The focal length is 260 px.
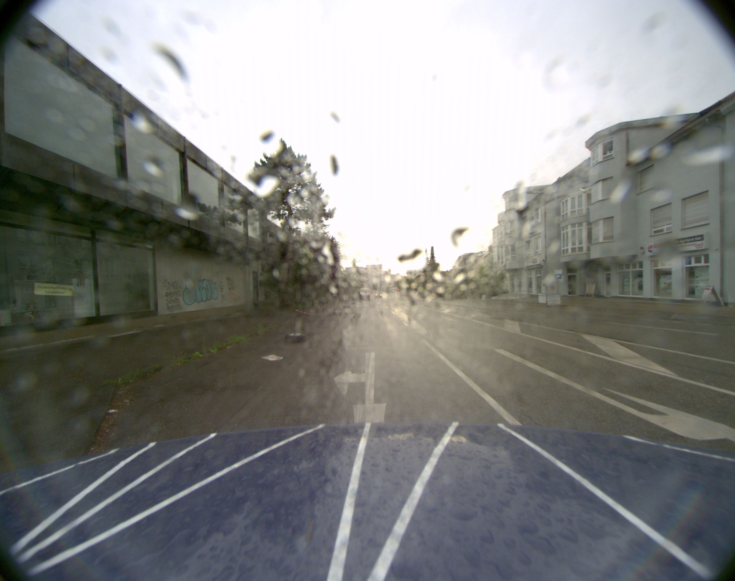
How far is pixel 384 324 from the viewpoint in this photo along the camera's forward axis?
12.5 metres

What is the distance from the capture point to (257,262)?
18719 mm

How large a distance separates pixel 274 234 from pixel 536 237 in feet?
82.4

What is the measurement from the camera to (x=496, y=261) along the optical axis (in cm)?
3295

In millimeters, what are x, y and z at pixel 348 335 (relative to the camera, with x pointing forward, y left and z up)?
(10076, 815, -1624)

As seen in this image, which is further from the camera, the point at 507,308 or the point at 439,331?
the point at 507,308

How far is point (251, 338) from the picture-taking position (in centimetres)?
898

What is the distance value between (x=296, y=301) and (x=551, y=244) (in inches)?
920

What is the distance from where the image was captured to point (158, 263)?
33.3ft

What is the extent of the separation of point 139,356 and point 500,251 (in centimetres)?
3443

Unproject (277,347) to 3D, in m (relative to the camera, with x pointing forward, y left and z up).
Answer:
(7.68, 2.72, -1.61)

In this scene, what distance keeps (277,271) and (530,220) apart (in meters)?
25.8

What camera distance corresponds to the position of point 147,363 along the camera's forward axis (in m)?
5.81

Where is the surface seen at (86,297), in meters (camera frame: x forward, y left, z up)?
(7.63, 8.37, -0.13)

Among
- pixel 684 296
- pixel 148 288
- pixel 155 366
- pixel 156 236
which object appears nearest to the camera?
pixel 155 366

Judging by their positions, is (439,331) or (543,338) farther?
(439,331)

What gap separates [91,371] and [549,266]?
28.8m

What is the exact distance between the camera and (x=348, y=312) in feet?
64.7

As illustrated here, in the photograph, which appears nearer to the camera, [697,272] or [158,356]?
[158,356]

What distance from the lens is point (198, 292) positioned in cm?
1243

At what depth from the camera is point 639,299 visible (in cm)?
1756

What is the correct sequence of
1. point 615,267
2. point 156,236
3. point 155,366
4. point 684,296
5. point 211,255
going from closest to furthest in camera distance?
point 155,366 < point 156,236 < point 211,255 < point 684,296 < point 615,267

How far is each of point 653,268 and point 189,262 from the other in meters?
27.0
